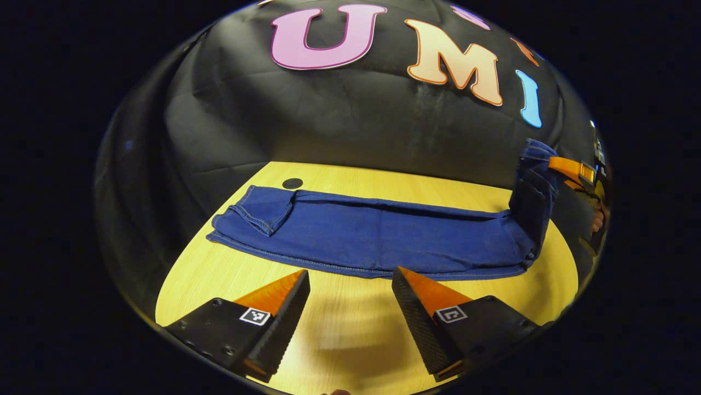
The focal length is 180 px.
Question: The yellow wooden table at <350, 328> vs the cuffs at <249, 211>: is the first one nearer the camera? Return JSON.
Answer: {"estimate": true}

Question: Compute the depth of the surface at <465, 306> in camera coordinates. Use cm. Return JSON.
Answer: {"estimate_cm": 6.3}

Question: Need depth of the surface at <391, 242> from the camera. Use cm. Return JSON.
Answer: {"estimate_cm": 28.7}

